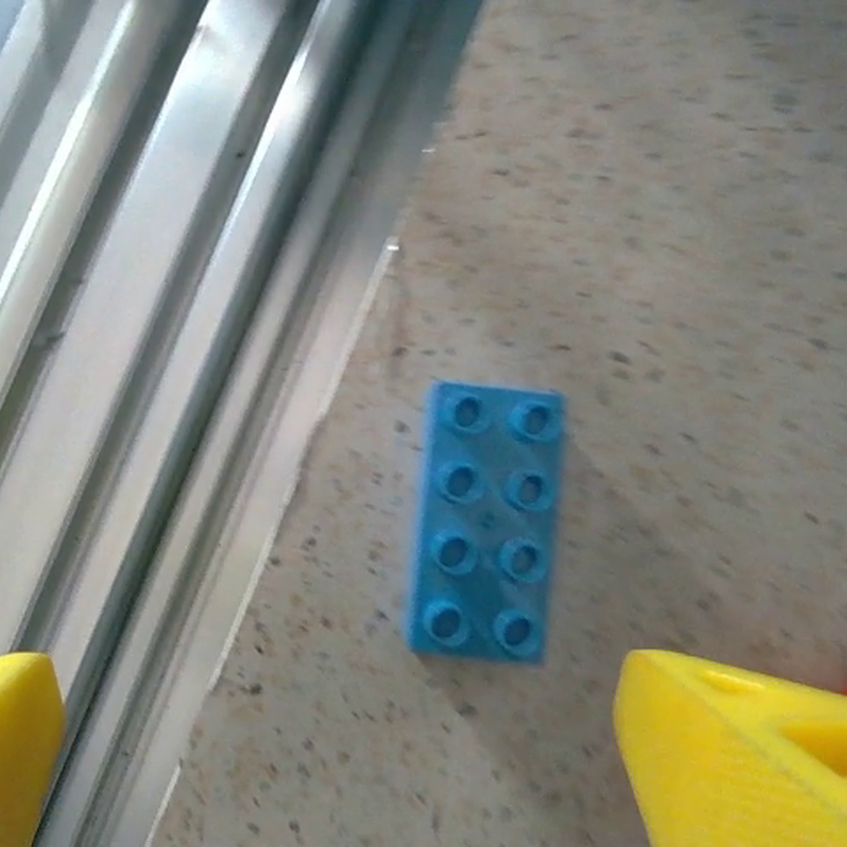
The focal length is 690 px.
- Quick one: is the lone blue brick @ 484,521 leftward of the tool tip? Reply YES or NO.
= NO
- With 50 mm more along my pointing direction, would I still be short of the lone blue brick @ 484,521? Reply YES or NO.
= YES
